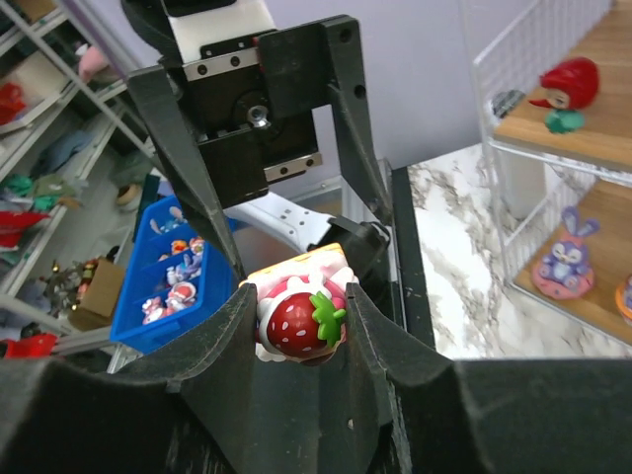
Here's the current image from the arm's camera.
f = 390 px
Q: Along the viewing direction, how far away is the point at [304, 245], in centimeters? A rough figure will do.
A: 50 cm, roughly.
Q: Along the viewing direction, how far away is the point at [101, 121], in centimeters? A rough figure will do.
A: 239 cm, roughly.
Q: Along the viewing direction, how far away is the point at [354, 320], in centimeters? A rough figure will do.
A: 11 cm, roughly.
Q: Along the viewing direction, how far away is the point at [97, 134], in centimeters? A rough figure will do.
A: 230 cm, roughly.
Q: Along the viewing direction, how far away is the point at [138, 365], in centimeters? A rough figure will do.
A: 7 cm, roughly.
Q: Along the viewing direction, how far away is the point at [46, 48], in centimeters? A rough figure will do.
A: 198 cm, roughly.
